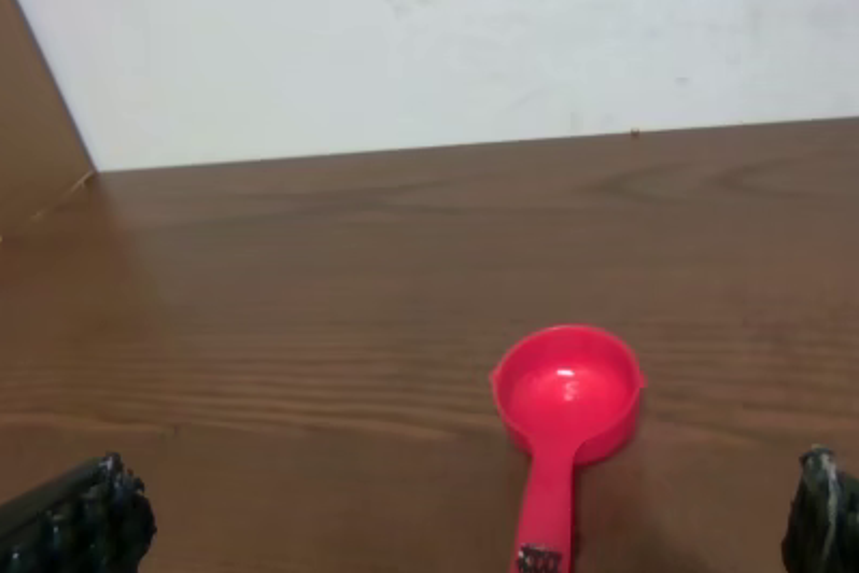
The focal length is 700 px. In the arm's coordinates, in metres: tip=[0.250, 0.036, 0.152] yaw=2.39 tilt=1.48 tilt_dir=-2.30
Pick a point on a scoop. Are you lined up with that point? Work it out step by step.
Scoop: pixel (558, 418)
Where the gripper would land, going straight down: below the image
Error right in the image ≈ 0.014 m
Error up in the image ≈ 0.171 m
Image right, in the arm's axes = (cos(yaw), sin(yaw)) = (cos(2.39), sin(2.39)) = (-0.731, 0.683)
Image up, in the arm's axes = (-sin(yaw), cos(yaw)) = (-0.683, -0.731)
Move = error right × image right + error up × image up = 0.014 × (-0.731, 0.683) + 0.171 × (-0.683, -0.731) = (-0.127, -0.115) m
Goal = tip + move = (0.250, 0.036) + (-0.127, -0.115) = (0.123, -0.079) m
Distance to move = √((-0.127)² + (-0.115)²) = 0.171 m
Lined up (within 0.02 m)? 0.171 ≥ 0.02, so no
